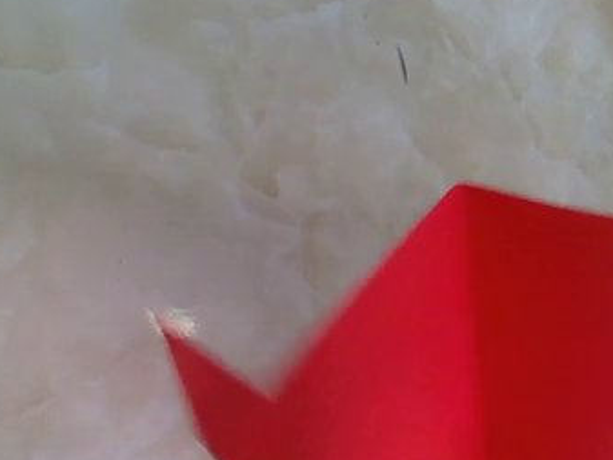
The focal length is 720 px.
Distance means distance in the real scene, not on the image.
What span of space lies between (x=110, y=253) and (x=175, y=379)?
37 mm

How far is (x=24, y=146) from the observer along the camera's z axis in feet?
0.513

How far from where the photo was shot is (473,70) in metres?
0.272

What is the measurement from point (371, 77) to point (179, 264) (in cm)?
9.3

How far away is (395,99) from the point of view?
0.242 metres

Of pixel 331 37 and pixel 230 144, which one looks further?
pixel 331 37

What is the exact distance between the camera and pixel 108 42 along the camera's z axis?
17.1 cm

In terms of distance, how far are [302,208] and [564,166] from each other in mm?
154

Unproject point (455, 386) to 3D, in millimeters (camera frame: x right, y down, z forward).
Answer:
(52, 55, 249)

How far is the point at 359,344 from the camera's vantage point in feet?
0.753

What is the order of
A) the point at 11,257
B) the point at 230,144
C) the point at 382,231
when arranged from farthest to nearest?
the point at 382,231, the point at 230,144, the point at 11,257

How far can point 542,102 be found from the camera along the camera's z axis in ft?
1.000

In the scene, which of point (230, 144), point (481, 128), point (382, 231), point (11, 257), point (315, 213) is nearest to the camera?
point (11, 257)

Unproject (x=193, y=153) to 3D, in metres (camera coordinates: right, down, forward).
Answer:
(-0.029, -0.019, 0.187)

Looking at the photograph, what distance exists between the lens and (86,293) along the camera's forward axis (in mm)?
166

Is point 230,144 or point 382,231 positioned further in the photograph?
point 382,231

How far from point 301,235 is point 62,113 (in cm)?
7.9

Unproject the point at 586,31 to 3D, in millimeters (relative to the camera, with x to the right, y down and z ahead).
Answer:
(122, -85, 329)

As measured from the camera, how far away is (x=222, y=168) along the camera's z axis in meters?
0.193

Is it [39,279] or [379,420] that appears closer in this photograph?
[39,279]

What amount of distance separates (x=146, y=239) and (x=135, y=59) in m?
0.043

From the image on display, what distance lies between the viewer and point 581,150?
0.328 m

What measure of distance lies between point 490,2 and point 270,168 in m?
0.126
